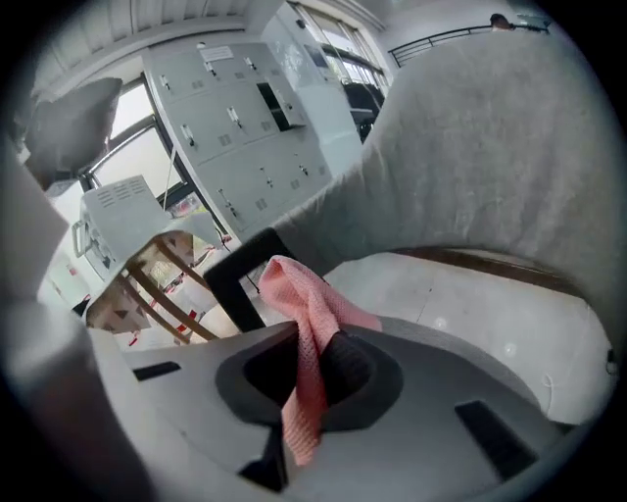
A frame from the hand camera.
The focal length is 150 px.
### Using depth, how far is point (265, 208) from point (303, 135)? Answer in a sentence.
They're about 62.1 centimetres apart.

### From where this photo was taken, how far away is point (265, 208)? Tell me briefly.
Depth: 88.4 centimetres.

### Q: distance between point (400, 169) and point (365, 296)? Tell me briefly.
70.5 centimetres

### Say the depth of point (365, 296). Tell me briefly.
About 73.7 centimetres from the camera.

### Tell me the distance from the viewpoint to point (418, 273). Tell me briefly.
Roughly 68.1 centimetres.

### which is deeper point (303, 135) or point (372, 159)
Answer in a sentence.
Point (303, 135) is deeper.

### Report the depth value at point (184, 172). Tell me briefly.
Estimated at 98.7 centimetres.

